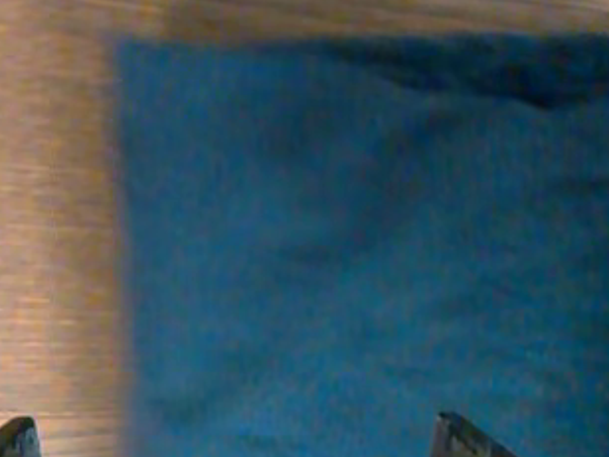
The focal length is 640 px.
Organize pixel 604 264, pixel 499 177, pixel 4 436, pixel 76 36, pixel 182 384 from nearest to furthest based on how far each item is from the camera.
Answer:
pixel 4 436, pixel 76 36, pixel 182 384, pixel 499 177, pixel 604 264

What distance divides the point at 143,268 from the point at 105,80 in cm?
6.2

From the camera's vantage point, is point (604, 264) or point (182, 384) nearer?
point (182, 384)

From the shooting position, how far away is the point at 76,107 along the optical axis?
0.198 m

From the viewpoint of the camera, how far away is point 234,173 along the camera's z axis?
214 millimetres

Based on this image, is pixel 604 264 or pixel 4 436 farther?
pixel 604 264

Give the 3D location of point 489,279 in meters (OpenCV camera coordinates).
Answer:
(0.068, 0.019, 0.248)

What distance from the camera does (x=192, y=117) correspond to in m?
0.208

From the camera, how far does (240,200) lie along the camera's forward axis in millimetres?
216

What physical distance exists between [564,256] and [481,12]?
98mm

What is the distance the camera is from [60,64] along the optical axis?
195mm

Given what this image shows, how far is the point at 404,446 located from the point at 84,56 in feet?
0.590

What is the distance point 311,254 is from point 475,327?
7.3 cm

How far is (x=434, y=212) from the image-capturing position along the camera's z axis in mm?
237

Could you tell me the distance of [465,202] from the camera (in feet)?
0.788

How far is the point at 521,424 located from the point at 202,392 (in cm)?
13.0

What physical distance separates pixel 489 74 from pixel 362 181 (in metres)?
0.061

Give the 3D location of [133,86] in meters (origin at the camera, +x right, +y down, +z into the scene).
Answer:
(-0.055, -0.046, 0.202)

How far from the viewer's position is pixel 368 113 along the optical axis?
0.224 m

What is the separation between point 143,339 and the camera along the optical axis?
0.702ft

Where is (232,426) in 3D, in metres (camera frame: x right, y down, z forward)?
(-0.026, 0.070, 0.227)

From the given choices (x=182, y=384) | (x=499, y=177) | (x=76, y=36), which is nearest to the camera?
(x=76, y=36)

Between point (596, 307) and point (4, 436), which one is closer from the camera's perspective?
point (4, 436)
